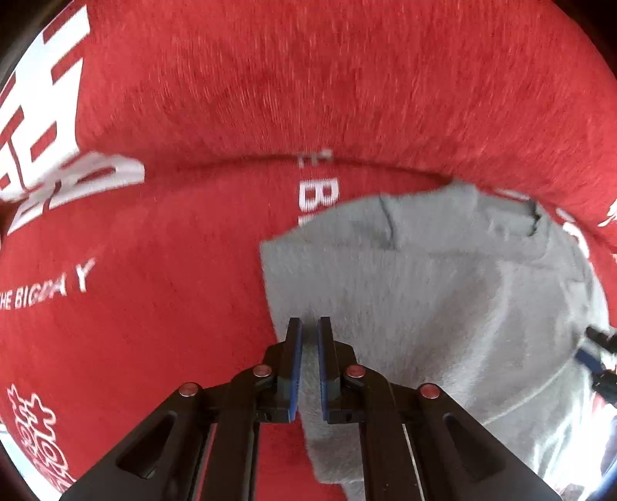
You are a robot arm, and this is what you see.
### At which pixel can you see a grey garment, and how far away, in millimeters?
(444, 308), 146 millimetres

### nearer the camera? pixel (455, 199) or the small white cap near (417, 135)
not found

